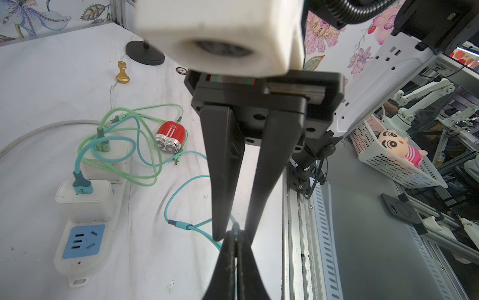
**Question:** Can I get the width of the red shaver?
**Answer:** 5.8 centimetres

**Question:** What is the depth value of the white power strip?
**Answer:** 20.2 centimetres

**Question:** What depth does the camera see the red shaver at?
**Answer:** 34.5 centimetres

